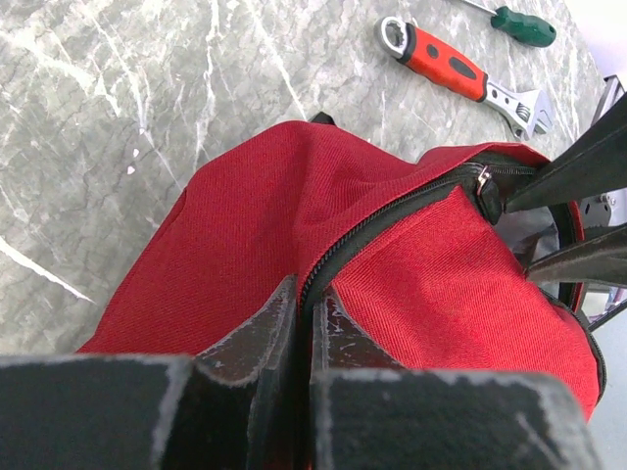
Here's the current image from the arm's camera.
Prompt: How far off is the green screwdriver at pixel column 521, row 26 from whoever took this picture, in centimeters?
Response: 43.7 cm

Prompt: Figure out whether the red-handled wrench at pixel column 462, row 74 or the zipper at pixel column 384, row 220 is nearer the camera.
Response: the zipper

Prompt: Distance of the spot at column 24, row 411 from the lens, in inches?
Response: 1.3 in

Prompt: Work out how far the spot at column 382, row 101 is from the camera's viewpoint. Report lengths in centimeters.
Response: 34.7 cm

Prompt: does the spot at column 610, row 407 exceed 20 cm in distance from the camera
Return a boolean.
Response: true

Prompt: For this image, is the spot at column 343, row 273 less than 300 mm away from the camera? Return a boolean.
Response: true

